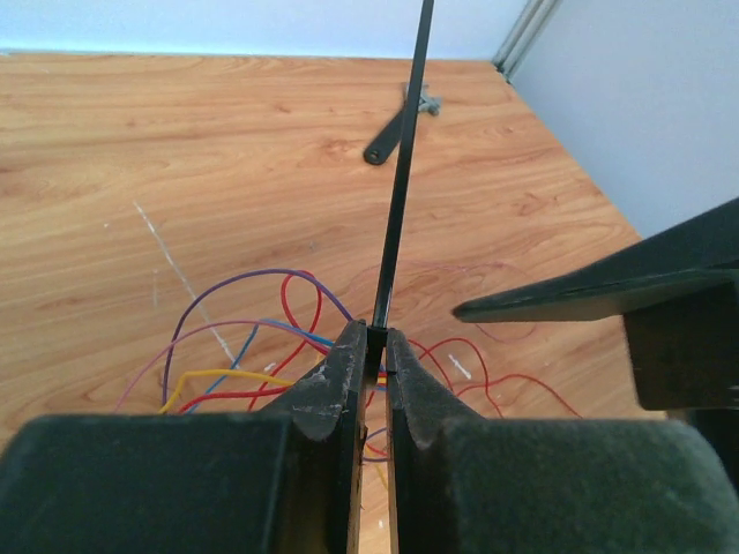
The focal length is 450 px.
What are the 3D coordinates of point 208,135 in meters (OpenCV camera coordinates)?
(-0.157, -0.136, 0.419)

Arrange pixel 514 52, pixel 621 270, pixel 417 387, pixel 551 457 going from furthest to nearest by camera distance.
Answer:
pixel 514 52, pixel 621 270, pixel 417 387, pixel 551 457

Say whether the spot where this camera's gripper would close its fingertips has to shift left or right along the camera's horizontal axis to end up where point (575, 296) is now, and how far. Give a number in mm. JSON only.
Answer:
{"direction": "right", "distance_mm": 66}

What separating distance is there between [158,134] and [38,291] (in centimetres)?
17.6

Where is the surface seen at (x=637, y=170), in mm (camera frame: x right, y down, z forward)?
(371, -157, 634)

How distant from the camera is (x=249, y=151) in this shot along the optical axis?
1.402ft

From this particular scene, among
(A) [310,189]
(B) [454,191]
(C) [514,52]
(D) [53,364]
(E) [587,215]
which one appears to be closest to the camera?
(D) [53,364]

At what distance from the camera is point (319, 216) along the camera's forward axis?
0.414m

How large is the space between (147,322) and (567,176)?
0.547 meters

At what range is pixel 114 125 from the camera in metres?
0.387

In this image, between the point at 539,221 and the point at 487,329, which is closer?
the point at 487,329

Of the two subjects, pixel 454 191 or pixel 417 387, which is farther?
pixel 454 191

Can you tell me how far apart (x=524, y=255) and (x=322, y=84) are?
0.998ft

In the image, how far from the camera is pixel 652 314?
0.172 m

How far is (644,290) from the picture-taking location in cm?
14.2

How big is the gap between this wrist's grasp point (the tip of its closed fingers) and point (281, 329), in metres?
0.203

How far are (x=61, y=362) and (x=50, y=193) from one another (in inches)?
5.46

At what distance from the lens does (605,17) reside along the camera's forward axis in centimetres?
63.0

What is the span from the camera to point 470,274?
0.443 m

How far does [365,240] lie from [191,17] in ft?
1.005

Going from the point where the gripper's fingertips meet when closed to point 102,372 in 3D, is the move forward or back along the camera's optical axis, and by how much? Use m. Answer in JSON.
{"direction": "forward", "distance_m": 0.131}

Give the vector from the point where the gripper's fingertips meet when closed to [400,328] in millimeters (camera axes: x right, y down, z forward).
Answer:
(20, 21, 229)

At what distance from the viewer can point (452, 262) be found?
44.3 centimetres

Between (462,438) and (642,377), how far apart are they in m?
0.173

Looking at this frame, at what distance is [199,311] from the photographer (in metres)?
0.324

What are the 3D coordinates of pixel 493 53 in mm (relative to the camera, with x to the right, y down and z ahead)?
(198, -385, 758)

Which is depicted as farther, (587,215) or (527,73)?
(527,73)
